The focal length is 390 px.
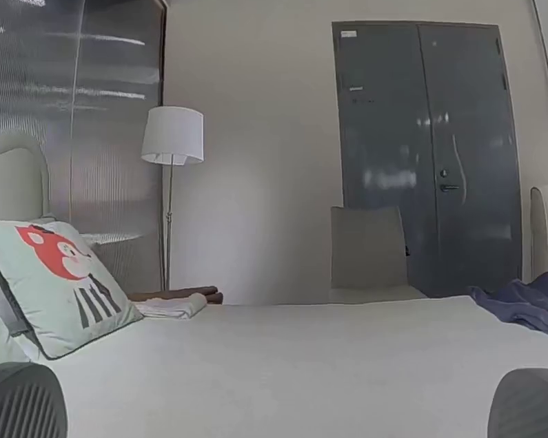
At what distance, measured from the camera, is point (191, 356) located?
0.826 meters

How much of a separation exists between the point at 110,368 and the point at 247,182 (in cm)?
220.3

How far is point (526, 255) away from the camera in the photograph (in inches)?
106.80

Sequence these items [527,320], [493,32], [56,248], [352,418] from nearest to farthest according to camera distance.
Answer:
[352,418]
[527,320]
[56,248]
[493,32]

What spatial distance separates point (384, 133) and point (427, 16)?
1.087 metres

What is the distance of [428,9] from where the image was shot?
9.042 ft

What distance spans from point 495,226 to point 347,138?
1356 millimetres

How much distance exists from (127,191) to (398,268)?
1665mm

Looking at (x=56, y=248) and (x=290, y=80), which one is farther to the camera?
(x=290, y=80)

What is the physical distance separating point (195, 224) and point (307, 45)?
5.346ft

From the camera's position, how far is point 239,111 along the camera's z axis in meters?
2.880

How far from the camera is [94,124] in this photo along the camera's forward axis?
6.481ft

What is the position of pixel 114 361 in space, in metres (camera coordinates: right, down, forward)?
(-0.341, 0.312, 0.772)

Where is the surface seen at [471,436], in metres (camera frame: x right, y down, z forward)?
(0.256, 0.291, 0.428)

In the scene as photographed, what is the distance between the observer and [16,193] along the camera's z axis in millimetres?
1229

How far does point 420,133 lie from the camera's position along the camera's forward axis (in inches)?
109.47

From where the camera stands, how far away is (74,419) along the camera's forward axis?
508 mm

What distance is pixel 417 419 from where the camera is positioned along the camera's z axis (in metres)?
0.499

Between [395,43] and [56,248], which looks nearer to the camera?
[56,248]

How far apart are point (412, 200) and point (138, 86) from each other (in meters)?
2.144

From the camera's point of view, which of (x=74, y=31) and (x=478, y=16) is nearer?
(x=74, y=31)

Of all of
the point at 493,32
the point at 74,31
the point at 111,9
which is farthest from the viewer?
the point at 493,32

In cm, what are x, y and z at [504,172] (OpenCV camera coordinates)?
(181.0, -34.0, 272.5)
